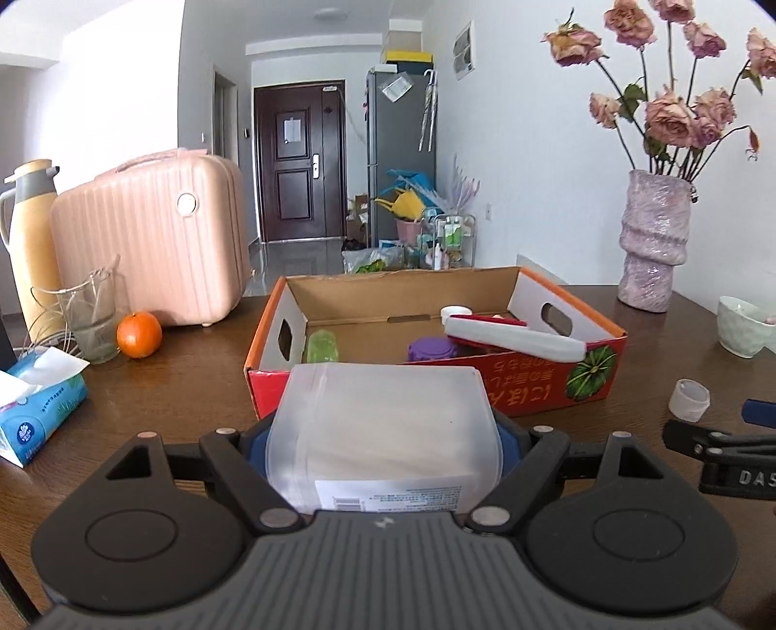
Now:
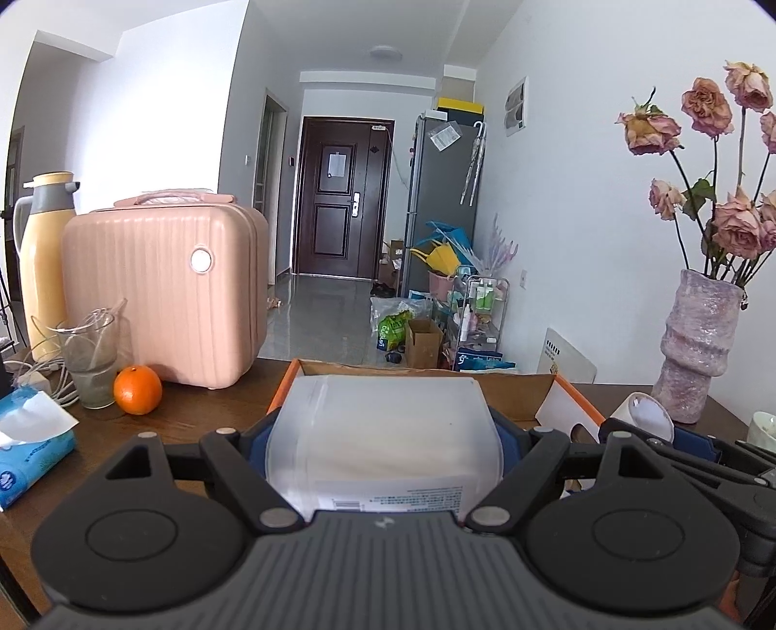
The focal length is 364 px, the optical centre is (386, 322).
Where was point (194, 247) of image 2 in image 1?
[179, 194]
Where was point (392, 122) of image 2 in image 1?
[342, 82]
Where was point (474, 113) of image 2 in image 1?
[423, 62]
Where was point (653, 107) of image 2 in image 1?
[574, 25]
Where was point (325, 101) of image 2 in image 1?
[273, 70]
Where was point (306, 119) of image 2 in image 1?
[256, 90]
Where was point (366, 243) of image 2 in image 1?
[331, 202]
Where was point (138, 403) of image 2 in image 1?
[141, 345]
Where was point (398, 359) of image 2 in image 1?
hidden
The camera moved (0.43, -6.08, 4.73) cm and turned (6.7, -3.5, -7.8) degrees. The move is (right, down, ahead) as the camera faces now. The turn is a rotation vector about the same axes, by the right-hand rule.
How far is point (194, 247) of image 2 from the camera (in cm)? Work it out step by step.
Same point in image 1: (179, 194)
Lens distortion: too large to triangulate
Depth ~ 36.4 cm
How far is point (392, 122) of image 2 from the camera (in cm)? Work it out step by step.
Same point in image 1: (342, 82)
Lens distortion: too large to triangulate
Depth ~ 412.0 cm
